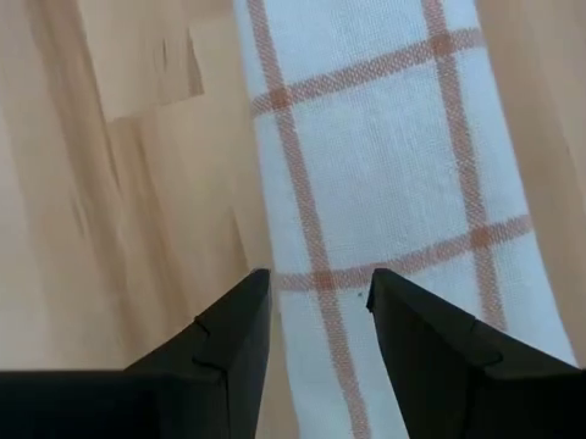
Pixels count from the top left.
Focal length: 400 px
<question>How far is the roll at (387, 159) from my fingertips? Give it in cm.</question>
<answer>6.9cm</answer>
